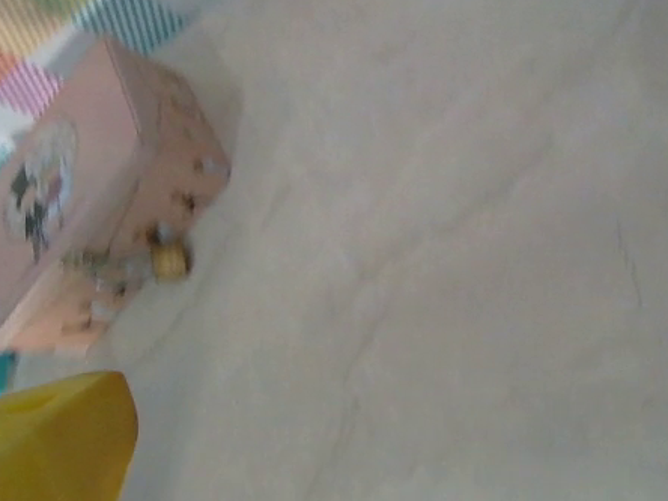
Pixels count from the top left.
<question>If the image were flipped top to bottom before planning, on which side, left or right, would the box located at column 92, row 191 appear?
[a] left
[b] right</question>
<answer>[a]</answer>
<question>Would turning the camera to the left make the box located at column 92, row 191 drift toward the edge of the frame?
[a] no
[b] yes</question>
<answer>[a]</answer>
